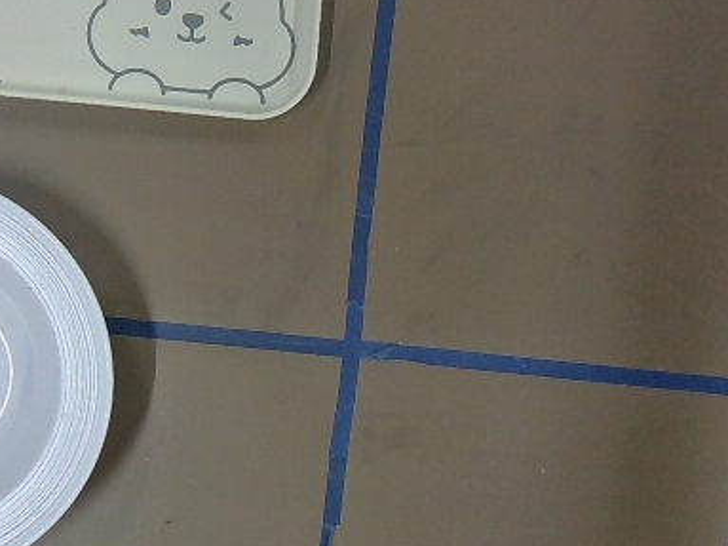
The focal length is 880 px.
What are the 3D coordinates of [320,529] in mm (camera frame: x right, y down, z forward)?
(-25, 148, 505)

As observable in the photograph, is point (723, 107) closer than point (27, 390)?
No

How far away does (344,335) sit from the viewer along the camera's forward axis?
506 mm

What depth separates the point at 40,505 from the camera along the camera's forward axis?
0.468 metres

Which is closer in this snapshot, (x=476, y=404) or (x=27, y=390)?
(x=27, y=390)

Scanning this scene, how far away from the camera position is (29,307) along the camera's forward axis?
470 millimetres

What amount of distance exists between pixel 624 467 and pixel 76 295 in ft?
1.065

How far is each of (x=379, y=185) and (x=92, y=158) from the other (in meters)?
0.163

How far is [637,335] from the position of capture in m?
0.520

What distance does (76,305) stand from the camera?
18.28 inches

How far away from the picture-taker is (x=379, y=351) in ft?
1.665

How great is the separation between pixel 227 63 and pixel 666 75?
0.821ft

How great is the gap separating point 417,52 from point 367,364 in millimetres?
179

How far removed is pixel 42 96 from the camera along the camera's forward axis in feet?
1.586

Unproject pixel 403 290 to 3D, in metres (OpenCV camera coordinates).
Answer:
(0.023, 0.010, 0.508)

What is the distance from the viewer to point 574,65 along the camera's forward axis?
51.5 centimetres

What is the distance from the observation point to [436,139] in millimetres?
509

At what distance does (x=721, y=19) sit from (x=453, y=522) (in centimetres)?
32.6

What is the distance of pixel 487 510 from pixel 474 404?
0.062 metres

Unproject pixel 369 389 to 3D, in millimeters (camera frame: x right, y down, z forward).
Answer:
(3, 67, 507)

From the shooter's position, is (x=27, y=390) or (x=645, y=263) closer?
(x=27, y=390)
